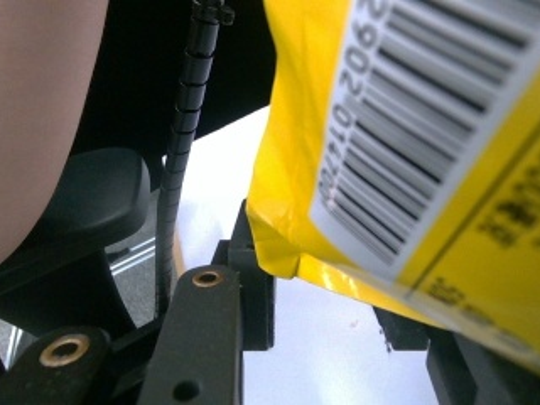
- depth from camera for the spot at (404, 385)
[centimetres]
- 16.8 cm
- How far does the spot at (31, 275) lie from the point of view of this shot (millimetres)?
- 224 mm
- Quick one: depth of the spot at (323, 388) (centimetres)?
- 17.9 cm
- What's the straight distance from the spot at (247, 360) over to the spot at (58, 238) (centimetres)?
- 12.8 cm
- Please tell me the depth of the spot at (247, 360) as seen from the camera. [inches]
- 8.0 in
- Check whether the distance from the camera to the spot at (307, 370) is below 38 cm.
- yes
